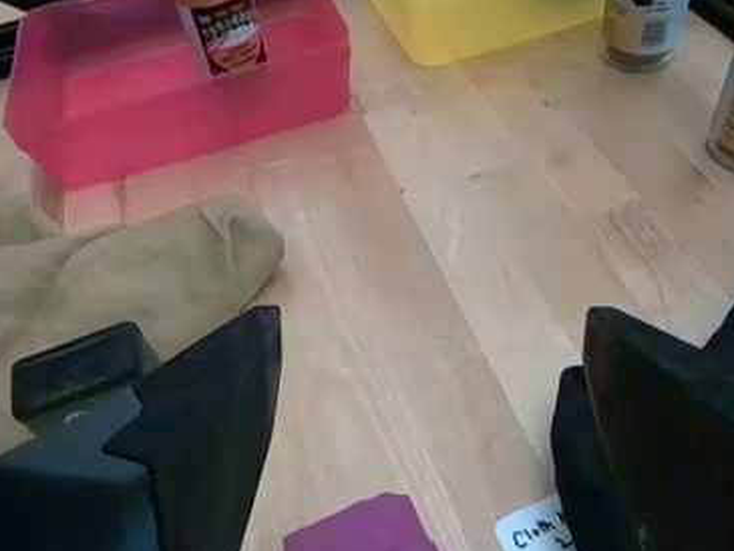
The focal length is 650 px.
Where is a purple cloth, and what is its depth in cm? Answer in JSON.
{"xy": [371, 543], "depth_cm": 27.8}
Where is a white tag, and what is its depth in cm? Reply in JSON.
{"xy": [535, 537], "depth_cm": 29.1}
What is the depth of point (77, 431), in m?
0.064
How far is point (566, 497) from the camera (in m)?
0.272
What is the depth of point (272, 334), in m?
0.096
